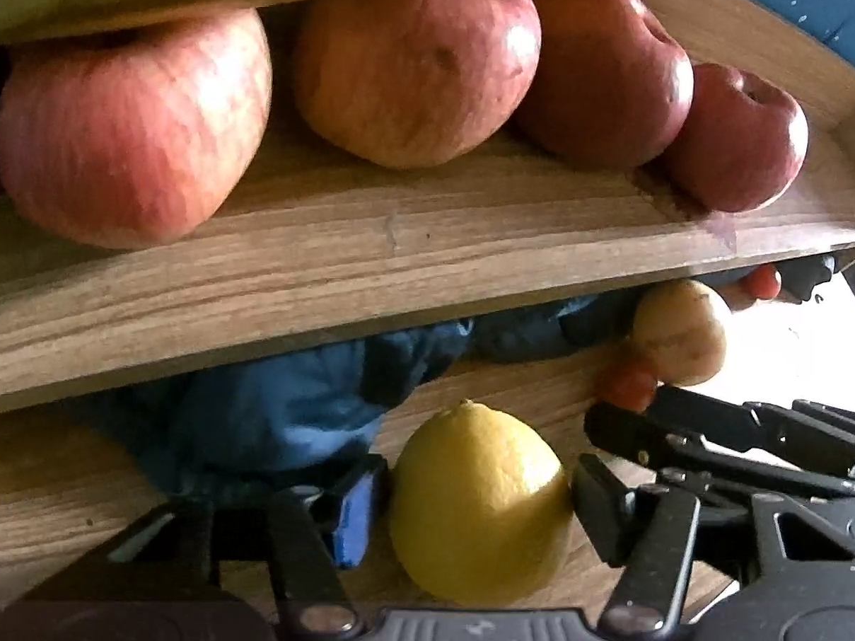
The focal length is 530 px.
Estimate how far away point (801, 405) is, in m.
0.192
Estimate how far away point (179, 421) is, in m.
0.125
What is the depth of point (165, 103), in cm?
7.2
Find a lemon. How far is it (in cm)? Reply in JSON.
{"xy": [482, 495], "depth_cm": 12.8}
